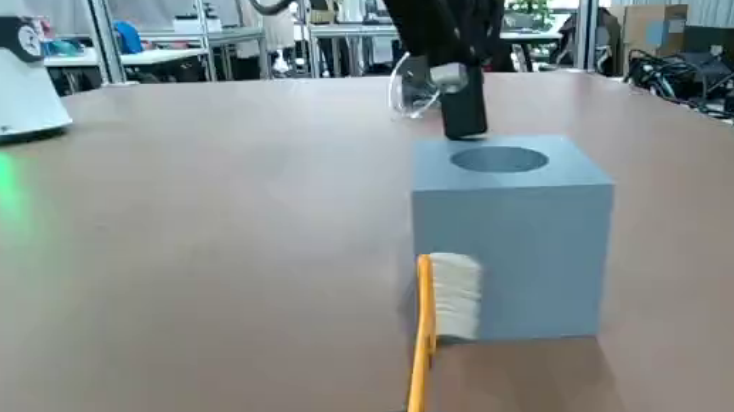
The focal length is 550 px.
I need the width of the block located at 521,203. Answer in a sentence.
I'd say 3.4 inches.
What distance is the block located at 521,203 from the camera at? Answer in a sentence.
I'd estimate 9.3 inches.
